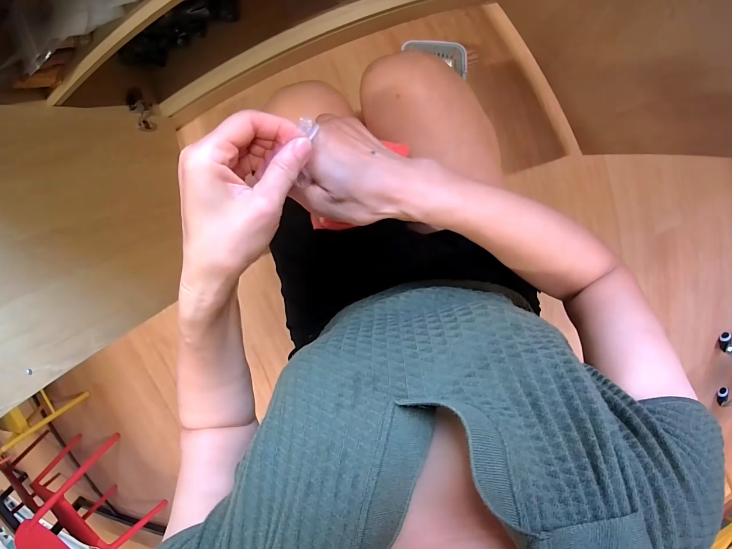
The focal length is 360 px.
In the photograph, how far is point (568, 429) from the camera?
0.555 feet

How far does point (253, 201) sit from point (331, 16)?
617 millimetres

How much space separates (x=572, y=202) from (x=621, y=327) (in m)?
0.57

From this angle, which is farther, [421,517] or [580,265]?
[580,265]

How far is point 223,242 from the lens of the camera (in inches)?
7.95

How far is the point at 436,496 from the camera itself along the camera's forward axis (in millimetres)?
164

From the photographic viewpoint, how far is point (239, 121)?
20.0 centimetres

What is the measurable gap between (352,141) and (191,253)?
145mm

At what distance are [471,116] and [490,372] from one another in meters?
0.27

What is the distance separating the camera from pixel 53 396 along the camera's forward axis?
1.06 m

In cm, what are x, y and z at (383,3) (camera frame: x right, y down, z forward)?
(4.8, -55.0, 58.1)

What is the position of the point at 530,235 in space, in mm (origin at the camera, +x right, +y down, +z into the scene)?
(134, -31, 271)

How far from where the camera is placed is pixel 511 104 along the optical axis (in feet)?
2.16

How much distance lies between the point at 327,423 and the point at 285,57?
0.72 meters

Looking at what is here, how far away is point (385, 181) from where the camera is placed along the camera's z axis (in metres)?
0.26

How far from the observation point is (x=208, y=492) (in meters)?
0.23

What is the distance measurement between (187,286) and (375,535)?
0.19 meters

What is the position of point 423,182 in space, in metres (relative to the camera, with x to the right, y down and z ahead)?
(0.044, -0.069, 0.263)

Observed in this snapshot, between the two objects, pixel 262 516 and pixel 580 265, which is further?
pixel 580 265

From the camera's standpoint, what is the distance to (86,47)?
12.45 inches
